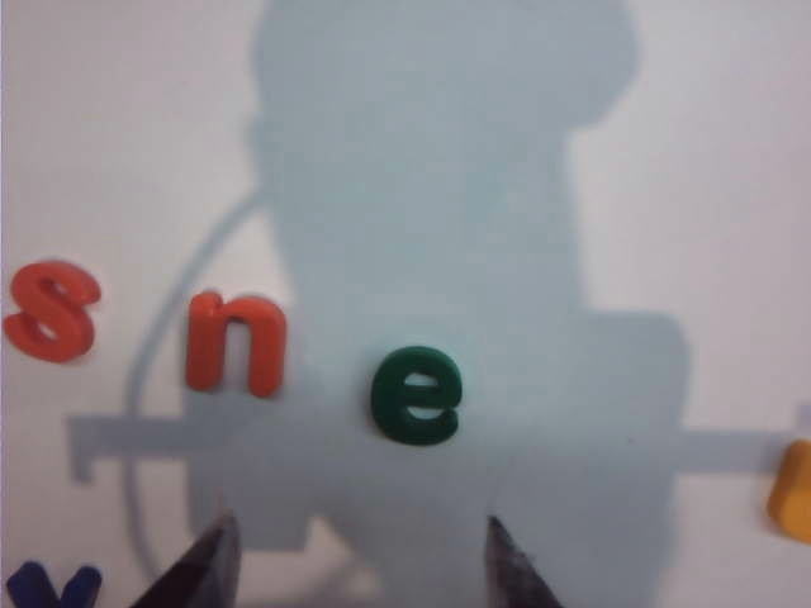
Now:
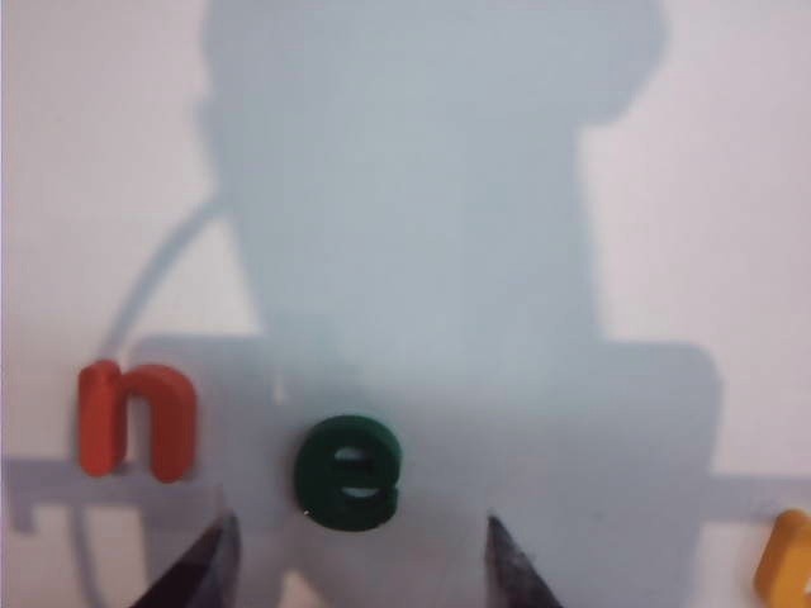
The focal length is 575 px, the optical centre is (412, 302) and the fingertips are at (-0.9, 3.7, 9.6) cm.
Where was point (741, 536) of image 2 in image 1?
[754, 467]
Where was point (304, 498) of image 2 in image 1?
[378, 415]
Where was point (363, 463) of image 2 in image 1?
[428, 387]
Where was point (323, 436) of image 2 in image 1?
[396, 362]
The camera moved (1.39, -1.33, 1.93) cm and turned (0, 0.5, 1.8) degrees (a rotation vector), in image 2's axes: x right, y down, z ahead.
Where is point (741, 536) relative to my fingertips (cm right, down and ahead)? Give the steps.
Match in image 1: (754, 467)
Lens distortion: small
Without the rotation = (754, 467) rotated by (0, -0.5, -1.8) degrees = (752, 455)
Shift in y = 455 − 536 = -81 px
Pixels from centre = 455 − 302 = 153 px
Depth = (focal length × move down − pixels from centre × move ahead) / shift = (575 × (-1.33) − 153 × 1.93) / (-81) = (-764.75 − 295.29) / (-81) = -1060.04 / (-81) = 13.1 cm
Right of the camera = (x − centre x) × depth / focal length = (741 − 412) × 13.1 / 575 = 7.5 cm
Down from the camera = (y − centre y) × depth / focal length = (536 − 302) × 13.1 / 575 = 5.3 cm
Offset = (right, down, depth) − fingertips = (7.5, 5.3, 13.1) − (-0.9, 3.7, 9.6) = (8.4, 1.6, 3.5) cm
Between the fingers? no
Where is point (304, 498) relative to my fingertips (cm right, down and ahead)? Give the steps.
Match in image 1: (378, 415)
Lens distortion: small
Without the rotation = (378, 415) rotated by (0, -0.5, -1.8) degrees = (377, 416)
Shift in y = 416 − 498 = -82 px
Pixels from centre = 416 − 302 = 114 px
Depth = (focal length × move down − pixels from centre × move ahead) / shift = (575 × (-1.33) − 114 × 1.93) / (-82) = (-764.75 − 220.02) / (-82) = -984.77 / (-82) = 12.0 cm
Right of the camera = (x − centre x) × depth / focal length = (304 − 412) × 12.0 / 575 = -2.3 cm
Down from the camera = (y − centre y) × depth / focal length = (498 − 302) × 12.0 / 575 = 4.1 cm
Offset = (right, down, depth) − fingertips = (-2.3, 4.1, 12.0) − (-0.9, 3.7, 9.6) = (-1.4, 0.4, 2.4) cm
Between the fingers? no
